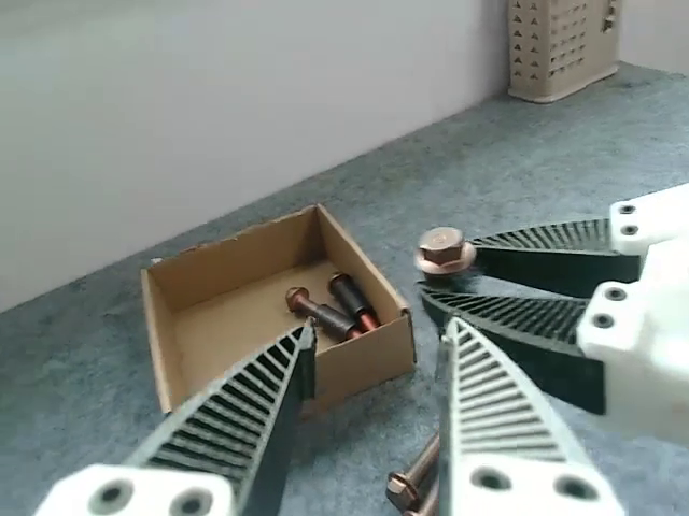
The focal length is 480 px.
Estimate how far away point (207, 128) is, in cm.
46.3
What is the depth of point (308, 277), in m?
0.41
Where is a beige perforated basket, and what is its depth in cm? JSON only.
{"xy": [562, 44], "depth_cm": 53.0}
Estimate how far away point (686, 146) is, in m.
0.48
